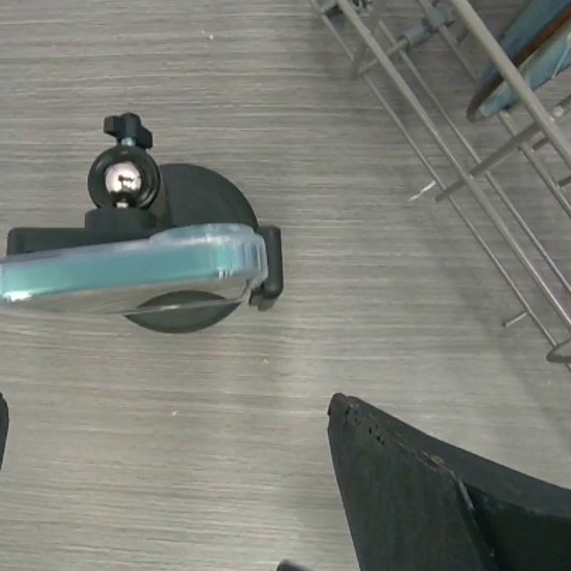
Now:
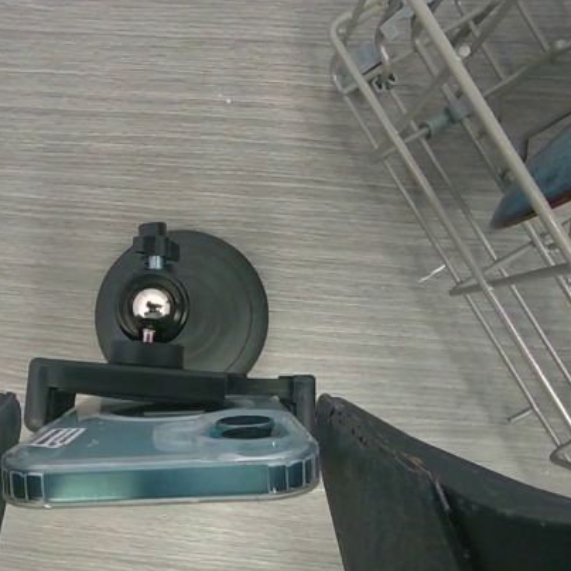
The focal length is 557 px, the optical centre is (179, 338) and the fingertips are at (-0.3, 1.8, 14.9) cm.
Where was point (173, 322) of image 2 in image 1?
[144, 195]
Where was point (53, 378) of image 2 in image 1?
[30, 243]
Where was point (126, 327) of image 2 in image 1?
[101, 203]
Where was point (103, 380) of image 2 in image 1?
[82, 244]
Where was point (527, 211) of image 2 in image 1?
[497, 79]
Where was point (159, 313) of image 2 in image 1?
[130, 186]
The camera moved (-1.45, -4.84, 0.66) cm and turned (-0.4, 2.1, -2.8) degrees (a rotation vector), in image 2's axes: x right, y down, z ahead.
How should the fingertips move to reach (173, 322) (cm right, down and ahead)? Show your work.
In image 1: (144, 195)
Lens distortion: small
Corrected for the turn = (144, 195) rotated by (0.4, -2.1, 2.8) degrees = (131, 188)
Disparity in y = 188 - 322 = -134 px
Pixels from centre = 188 - 338 = -150 px
Depth = (focal length × move down - pixels from centre × move ahead) / disparity = (557 × (-4.84) - (-150) × 0.66) / (-134) = (-2695.88 - (-99)) / (-134) = -2596.88 / (-134) = 19.4 cm
Right of the camera = (x - centre x) × depth / focal length = (173 - 179) × 19.4 / 557 = -0.2 cm
Down from the camera = (y - centre y) × depth / focal length = (322 - 338) × 19.4 / 557 = -0.6 cm
Offset = (right, down, depth) - fingertips = (-0.2, -0.6, 19.4) - (-0.3, 1.8, 14.9) = (0.1, -2.4, 4.5) cm
Between the fingers? no
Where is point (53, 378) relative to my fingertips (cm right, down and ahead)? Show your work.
In image 1: (30, 243)
Lens distortion: small
Corrected for the turn = (30, 243) rotated by (0.4, -2.1, 2.8) degrees = (13, 230)
Disparity in y = 230 - 378 = -148 px
Pixels from centre = 230 - 338 = -108 px
Depth = (focal length × move down - pixels from centre × move ahead) / disparity = (557 × (-4.84) - (-108) × 0.66) / (-148) = (-2695.88 - (-71.28)) / (-148) = -2624.6 / (-148) = 17.7 cm
Right of the camera = (x - centre x) × depth / focal length = (53 - 179) × 17.7 / 557 = -4.0 cm
Down from the camera = (y - centre y) × depth / focal length = (378 - 338) × 17.7 / 557 = 1.3 cm
Offset = (right, down, depth) - fingertips = (-4.0, 1.3, 17.7) - (-0.3, 1.8, 14.9) = (-3.7, -0.5, 2.8) cm
Between the fingers? no
